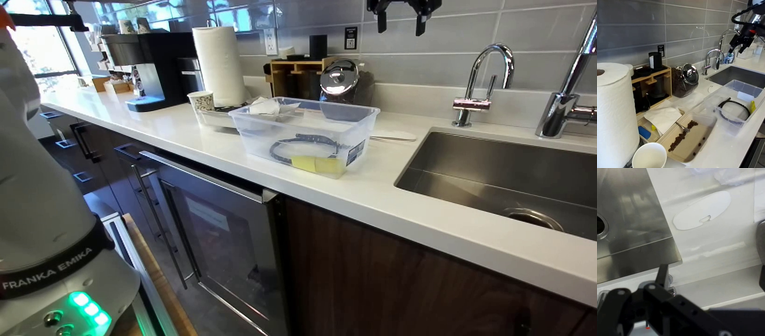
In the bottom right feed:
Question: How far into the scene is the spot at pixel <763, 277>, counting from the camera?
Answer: 0.15 m

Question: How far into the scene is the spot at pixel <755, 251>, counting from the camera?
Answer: 0.51 m

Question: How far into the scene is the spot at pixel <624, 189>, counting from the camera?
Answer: 0.53 m

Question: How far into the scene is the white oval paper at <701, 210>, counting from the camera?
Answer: 0.41 m

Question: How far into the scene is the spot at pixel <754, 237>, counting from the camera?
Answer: 0.48 m

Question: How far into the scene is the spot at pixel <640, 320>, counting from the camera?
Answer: 0.12 m

